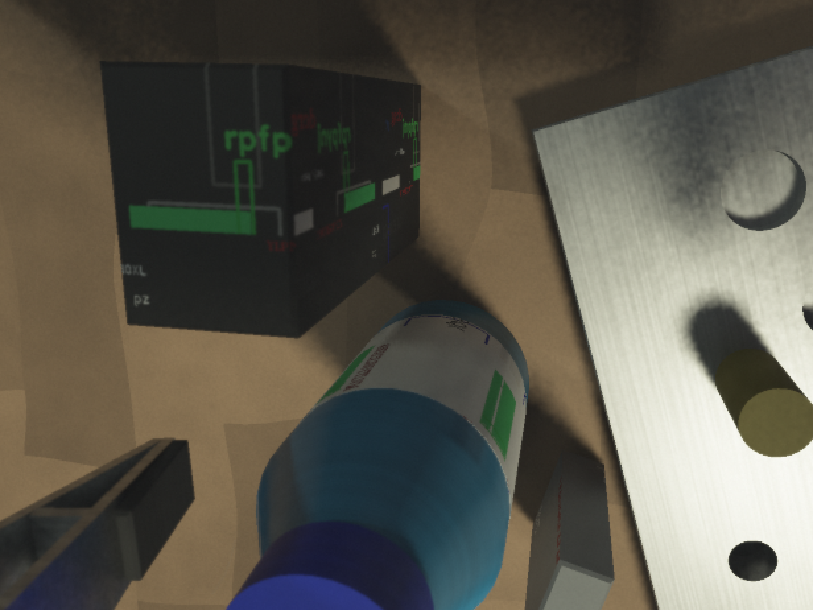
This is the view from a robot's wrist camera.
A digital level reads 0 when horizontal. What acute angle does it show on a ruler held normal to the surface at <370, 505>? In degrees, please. 27°
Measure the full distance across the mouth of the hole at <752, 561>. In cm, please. 1.3 cm
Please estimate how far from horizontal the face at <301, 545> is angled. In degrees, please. 90°
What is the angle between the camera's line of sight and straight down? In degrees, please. 21°
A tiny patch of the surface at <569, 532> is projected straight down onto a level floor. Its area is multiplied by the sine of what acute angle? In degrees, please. 0°
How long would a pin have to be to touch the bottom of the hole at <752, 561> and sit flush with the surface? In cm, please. 1.1 cm
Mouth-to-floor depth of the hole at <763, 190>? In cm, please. 0.5 cm
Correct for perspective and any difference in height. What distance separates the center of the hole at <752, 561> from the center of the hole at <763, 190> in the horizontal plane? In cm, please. 10.0 cm
